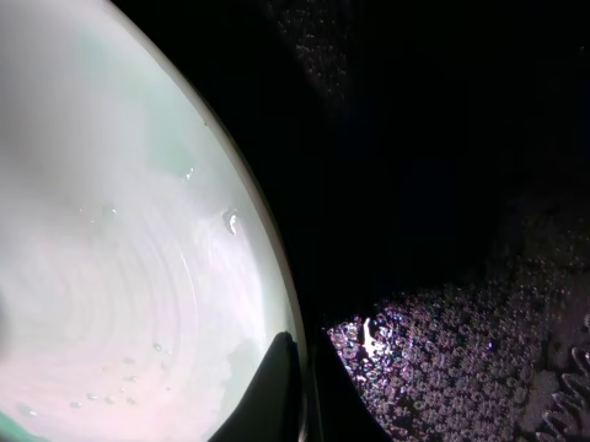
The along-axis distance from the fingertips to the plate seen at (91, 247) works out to 27 millimetres.
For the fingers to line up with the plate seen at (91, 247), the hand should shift 58 millimetres left.
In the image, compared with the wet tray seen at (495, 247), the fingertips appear lower.
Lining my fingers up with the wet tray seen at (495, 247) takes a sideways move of 41 millimetres right.
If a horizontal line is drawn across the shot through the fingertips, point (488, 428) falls below it.
